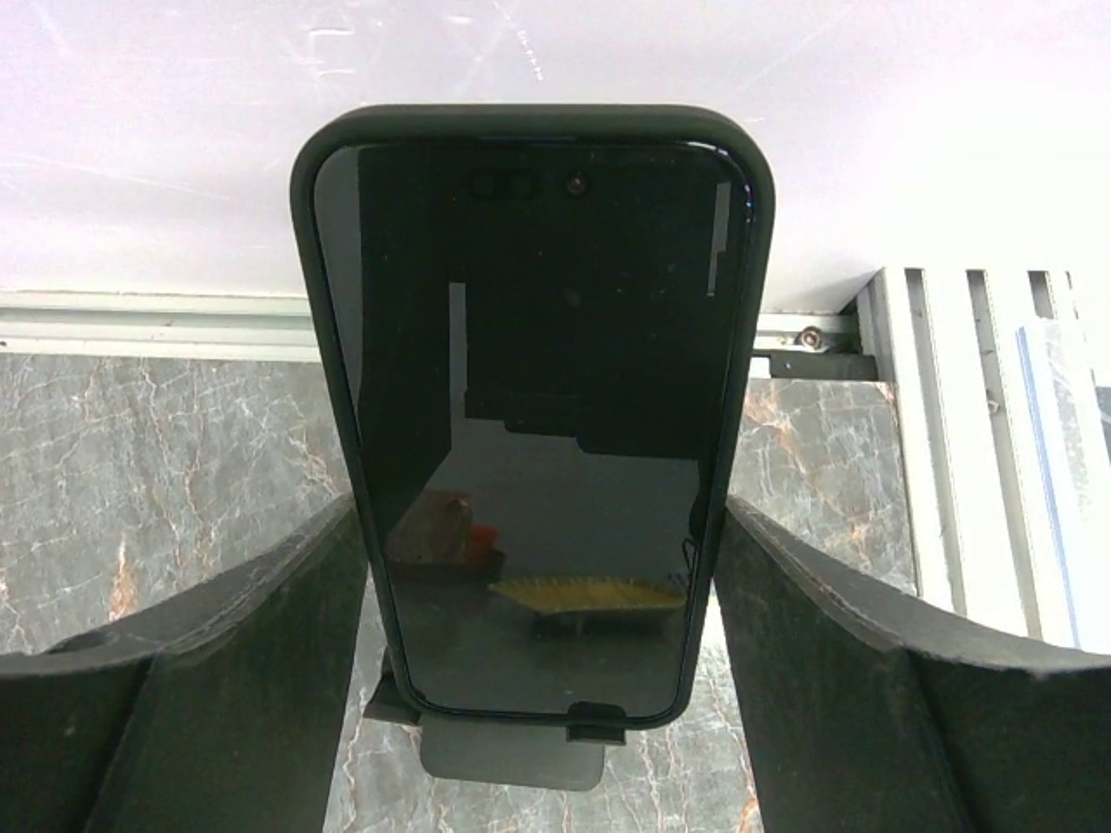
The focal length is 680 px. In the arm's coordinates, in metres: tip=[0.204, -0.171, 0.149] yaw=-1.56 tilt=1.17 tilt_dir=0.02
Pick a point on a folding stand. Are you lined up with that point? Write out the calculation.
Folding stand: pixel (504, 755)
Going straight down, the gripper lands at: (543, 512)
Gap right in the image ≈ -0.020 m
Gap up in the image ≈ -0.069 m
Image right, in the arm's axes = (cos(yaw), sin(yaw)) = (cos(-1.56), sin(-1.56)) = (0.011, -1.000)
Image up, in the arm's axes = (-sin(yaw), cos(yaw)) = (1.000, 0.011)
Move = gap right · image right + gap up · image up = -0.020 · (0.011, -1.000) + (-0.069) · (1.000, 0.011) = (-0.069, 0.019) m
New position = tip + move = (0.204, -0.171) + (-0.069, 0.019) = (0.135, -0.152) m
Length of the move = √((-0.069)² + 0.019²) = 0.072 m
Lined up (within 0.02 m)? 0.072 ≥ 0.02, so no
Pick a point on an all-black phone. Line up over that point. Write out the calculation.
All-black phone: pixel (539, 313)
Going straight down, the gripper lands at: (543, 512)
Gap right in the image ≈ 0.001 m
Gap up in the image ≈ 0.023 m
Image right, in the arm's axes = (cos(yaw), sin(yaw)) = (cos(-1.56), sin(-1.56)) = (0.011, -1.000)
Image up, in the arm's axes = (-sin(yaw), cos(yaw)) = (1.000, 0.011)
Move = gap right · image right + gap up · image up = 0.001 · (0.011, -1.000) + 0.023 · (1.000, 0.011) = (0.023, -0.001) m
New position = tip + move = (0.204, -0.171) + (0.023, -0.001) = (0.227, -0.172) m
Length of the move = √(0.023² + (-0.001)²) = 0.023 m
Lined up before moving (within 0.02 m)? 0.023 ≥ 0.02, so no
